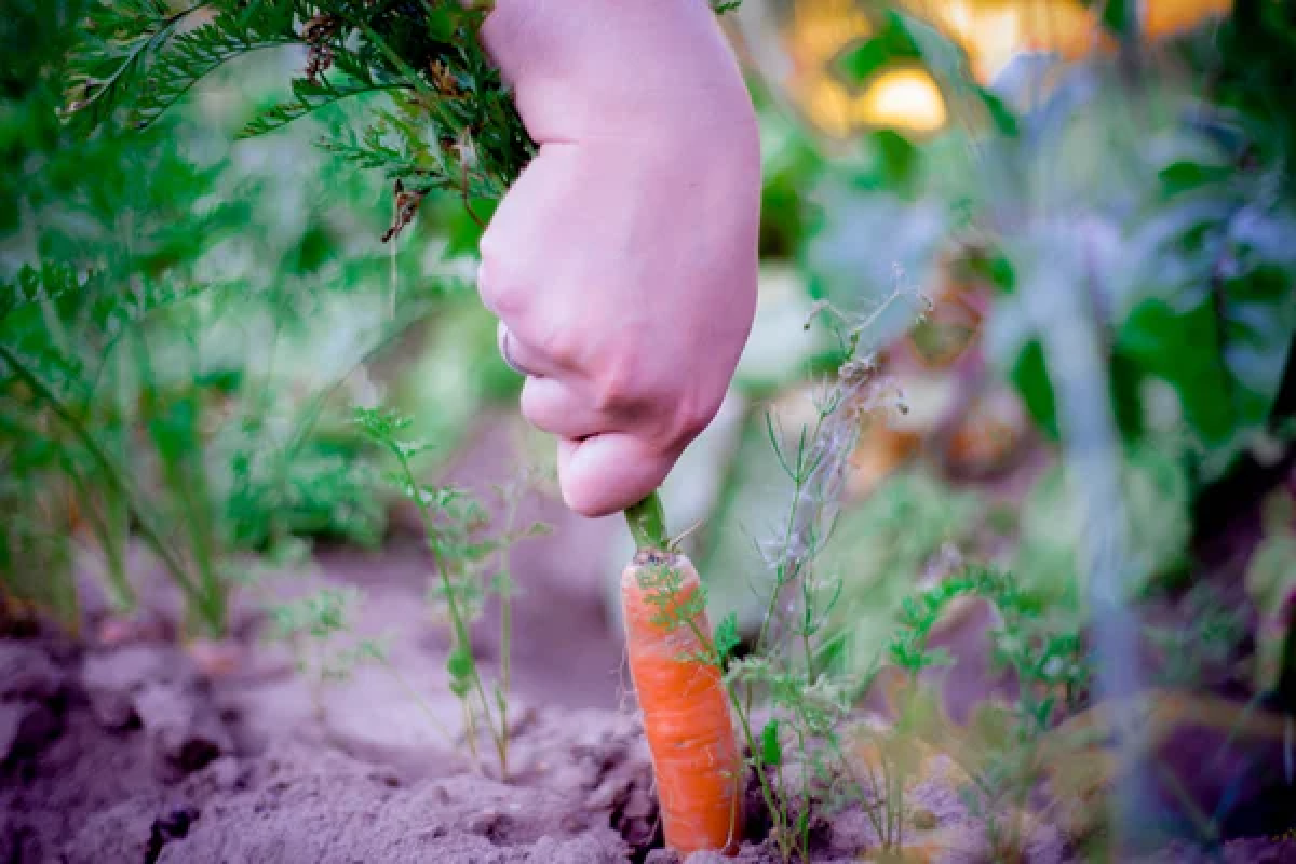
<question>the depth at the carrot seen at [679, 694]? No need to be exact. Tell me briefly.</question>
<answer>35 centimeters, roughly.</answer>
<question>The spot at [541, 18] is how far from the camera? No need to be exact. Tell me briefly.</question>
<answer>Roughly 31 centimeters.</answer>
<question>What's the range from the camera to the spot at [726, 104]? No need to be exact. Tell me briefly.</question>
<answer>Somewhere near 32 centimeters.</answer>
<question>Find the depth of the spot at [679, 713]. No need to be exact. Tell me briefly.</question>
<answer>Around 35 centimeters.</answer>
